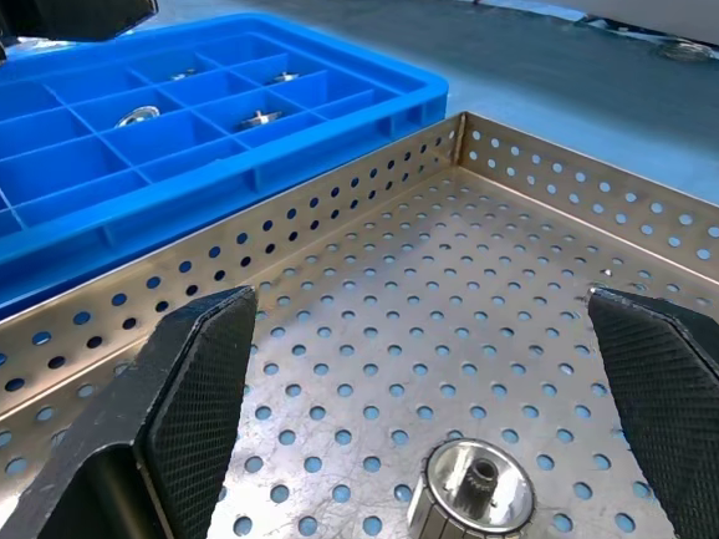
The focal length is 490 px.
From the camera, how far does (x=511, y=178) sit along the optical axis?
310mm

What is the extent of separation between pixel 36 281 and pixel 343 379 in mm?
123

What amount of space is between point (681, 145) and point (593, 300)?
334mm

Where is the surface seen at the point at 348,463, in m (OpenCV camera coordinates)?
(-0.004, 0.069, 0.174)

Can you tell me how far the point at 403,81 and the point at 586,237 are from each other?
152mm

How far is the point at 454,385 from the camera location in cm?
20.0

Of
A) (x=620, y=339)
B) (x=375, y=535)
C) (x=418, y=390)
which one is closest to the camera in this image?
(x=620, y=339)

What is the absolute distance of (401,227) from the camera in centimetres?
28.5

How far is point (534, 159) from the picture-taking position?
0.295 m

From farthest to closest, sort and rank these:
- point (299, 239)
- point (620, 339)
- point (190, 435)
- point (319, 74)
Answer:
point (319, 74) > point (299, 239) > point (620, 339) > point (190, 435)

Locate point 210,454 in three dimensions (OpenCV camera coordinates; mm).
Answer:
(-22, 28, 74)

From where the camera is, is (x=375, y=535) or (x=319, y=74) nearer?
(x=375, y=535)

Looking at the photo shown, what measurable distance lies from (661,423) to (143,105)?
351 mm

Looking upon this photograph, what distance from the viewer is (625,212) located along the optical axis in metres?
0.268

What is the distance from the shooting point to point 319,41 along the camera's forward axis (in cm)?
36.8

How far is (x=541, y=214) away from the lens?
0.293 meters

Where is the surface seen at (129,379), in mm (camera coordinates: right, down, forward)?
(-31, 15, 66)

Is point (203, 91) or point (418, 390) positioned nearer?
point (418, 390)

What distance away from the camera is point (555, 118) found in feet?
1.260

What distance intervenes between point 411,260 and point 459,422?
98 mm

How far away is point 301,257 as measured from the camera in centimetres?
26.3

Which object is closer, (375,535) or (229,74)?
(375,535)

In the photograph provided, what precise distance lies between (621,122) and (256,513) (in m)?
0.383
